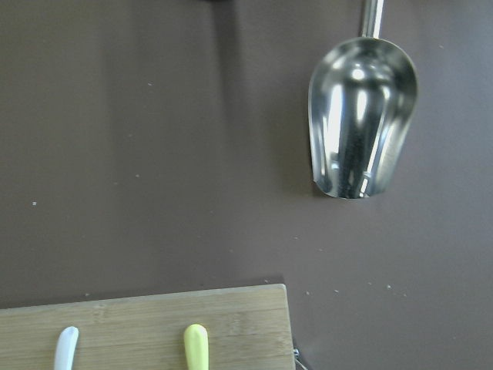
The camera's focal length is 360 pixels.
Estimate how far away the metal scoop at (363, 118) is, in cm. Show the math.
True span ≈ 16.6 cm
Endpoints: (363, 15), (363, 196)
Span in pixels = 196 − 15 = 181 px
Distance = focal length × true span ÷ span in pixels = 360 × 16.6 ÷ 181 = 33.0 cm
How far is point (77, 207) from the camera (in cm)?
37.3
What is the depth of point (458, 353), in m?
0.350
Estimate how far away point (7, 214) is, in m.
0.377
